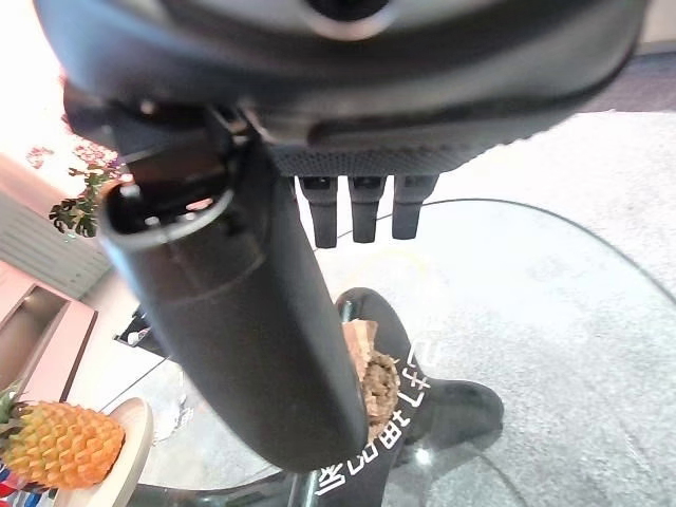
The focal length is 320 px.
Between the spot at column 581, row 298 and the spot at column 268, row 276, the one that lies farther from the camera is the spot at column 581, row 298.
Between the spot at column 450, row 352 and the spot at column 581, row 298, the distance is 0.24m.
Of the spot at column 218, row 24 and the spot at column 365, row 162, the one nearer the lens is the spot at column 218, row 24.
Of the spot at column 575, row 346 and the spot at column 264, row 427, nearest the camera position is the spot at column 264, row 427.
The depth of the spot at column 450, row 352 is 0.61m.
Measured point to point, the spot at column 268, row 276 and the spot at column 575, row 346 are 0.59m apart.
